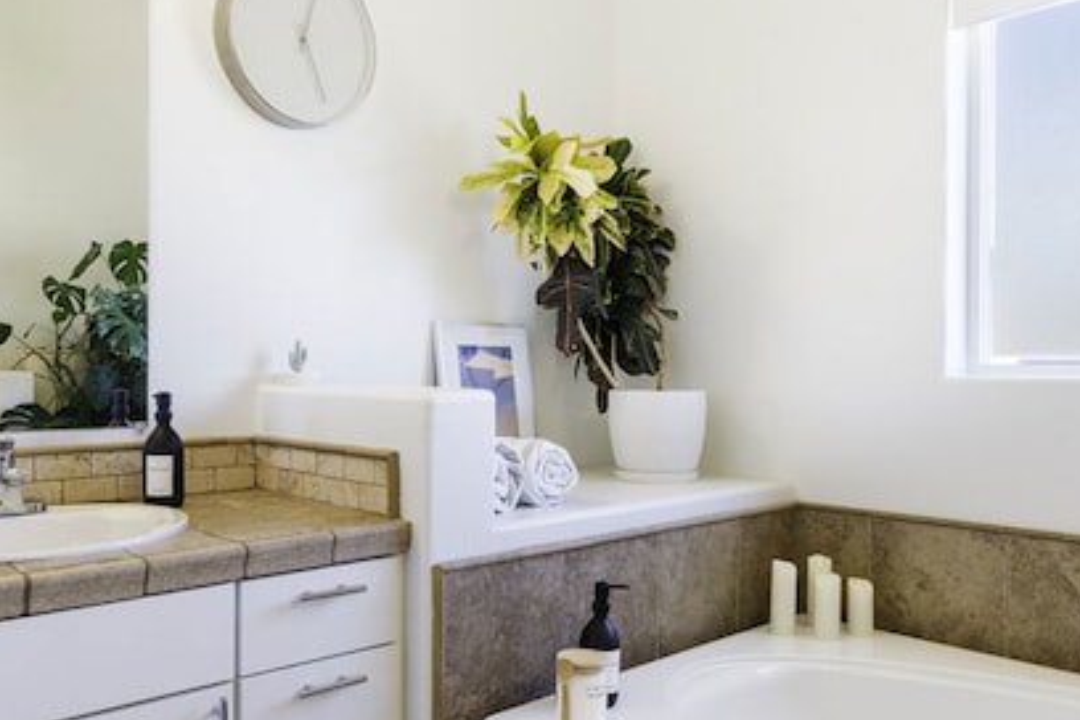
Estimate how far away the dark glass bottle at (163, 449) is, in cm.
184.8
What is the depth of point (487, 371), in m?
2.521
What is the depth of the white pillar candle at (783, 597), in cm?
217.0
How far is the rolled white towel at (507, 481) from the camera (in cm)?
184.1
